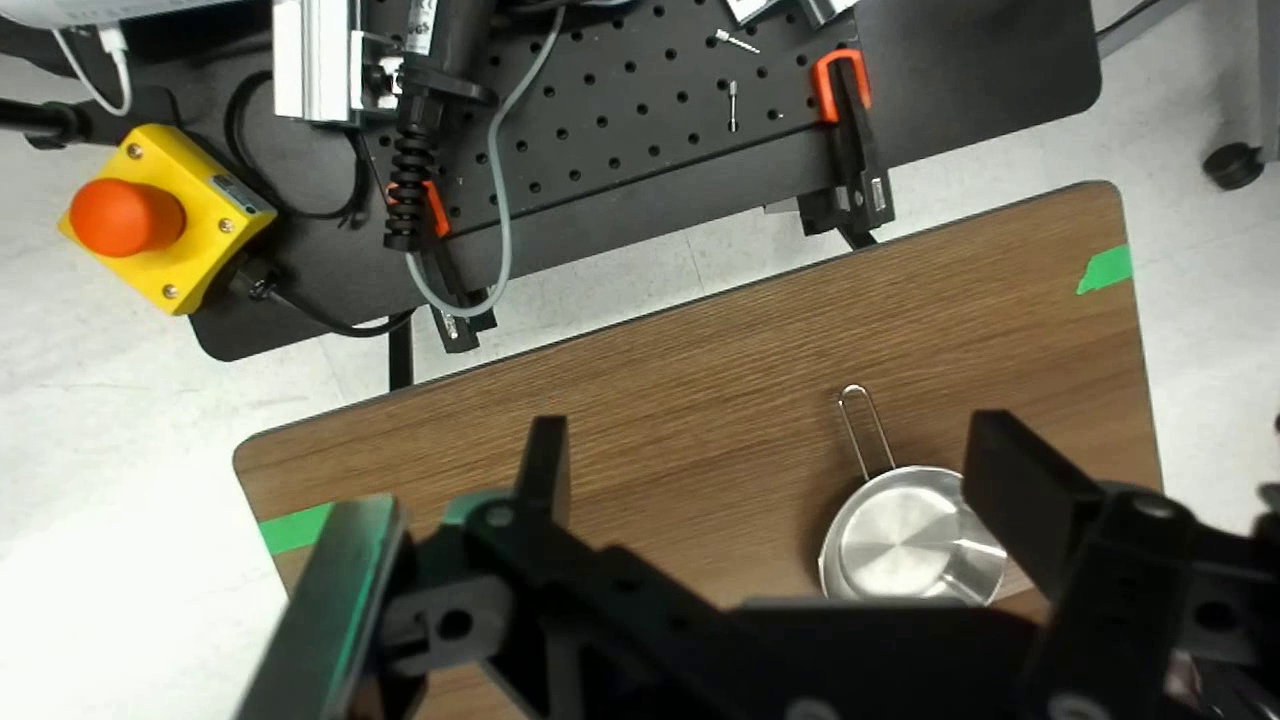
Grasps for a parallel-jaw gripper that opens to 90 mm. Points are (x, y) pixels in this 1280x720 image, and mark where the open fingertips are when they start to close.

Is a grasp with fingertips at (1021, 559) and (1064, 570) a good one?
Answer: No

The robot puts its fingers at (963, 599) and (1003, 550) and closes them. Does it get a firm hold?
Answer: Yes

